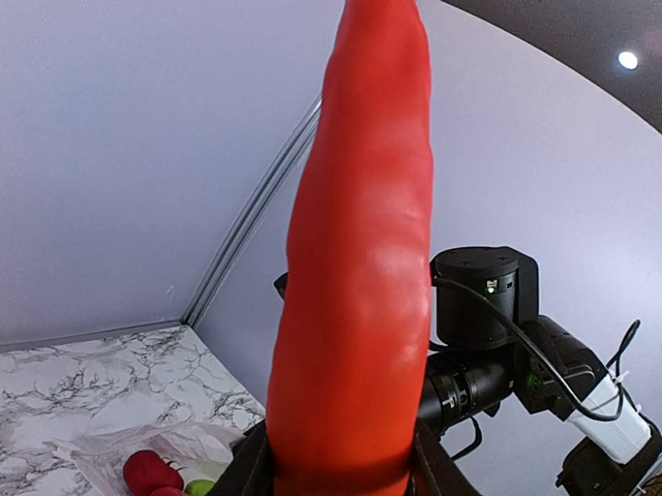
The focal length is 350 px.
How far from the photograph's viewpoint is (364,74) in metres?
0.065

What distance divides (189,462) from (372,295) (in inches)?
21.51

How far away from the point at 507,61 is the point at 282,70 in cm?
44.3

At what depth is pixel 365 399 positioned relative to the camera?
6.5 cm

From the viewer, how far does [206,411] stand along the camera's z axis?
22.25 inches

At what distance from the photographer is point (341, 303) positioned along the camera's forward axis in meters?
0.065

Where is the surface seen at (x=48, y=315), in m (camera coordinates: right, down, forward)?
(-0.477, 0.100, 0.433)

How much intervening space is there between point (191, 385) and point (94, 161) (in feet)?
1.439

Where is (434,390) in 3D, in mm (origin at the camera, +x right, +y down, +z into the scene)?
(63, 88, 209)

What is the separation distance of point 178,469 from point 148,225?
39.9 cm

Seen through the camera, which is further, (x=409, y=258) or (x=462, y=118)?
(x=462, y=118)

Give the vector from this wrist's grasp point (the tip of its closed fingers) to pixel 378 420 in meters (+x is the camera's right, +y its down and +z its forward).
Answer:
(0.007, -0.020, -0.028)

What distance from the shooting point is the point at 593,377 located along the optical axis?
0.203 metres

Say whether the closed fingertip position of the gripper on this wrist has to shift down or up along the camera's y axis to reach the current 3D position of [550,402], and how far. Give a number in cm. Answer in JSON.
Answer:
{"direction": "down", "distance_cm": 5.3}

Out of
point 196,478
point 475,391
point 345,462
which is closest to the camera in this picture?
point 345,462

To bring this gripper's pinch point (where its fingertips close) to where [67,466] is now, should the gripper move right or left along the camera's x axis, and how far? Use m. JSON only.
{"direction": "left", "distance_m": 0.349}

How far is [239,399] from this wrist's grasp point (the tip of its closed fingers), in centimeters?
64.2

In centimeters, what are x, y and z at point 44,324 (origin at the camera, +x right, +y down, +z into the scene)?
(-48.9, 11.7, 43.4)

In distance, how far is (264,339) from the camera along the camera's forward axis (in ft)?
2.392

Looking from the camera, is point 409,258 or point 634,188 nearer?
point 409,258

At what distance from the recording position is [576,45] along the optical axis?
0.696 metres

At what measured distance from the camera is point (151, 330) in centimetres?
65.5

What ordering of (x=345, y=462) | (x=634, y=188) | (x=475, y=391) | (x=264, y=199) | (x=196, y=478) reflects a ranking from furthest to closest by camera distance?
(x=264, y=199) > (x=634, y=188) > (x=196, y=478) > (x=475, y=391) > (x=345, y=462)

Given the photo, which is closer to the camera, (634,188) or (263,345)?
(634,188)

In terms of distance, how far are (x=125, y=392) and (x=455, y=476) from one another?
1.937ft

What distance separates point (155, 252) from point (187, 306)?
0.726 feet

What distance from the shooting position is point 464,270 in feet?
0.686
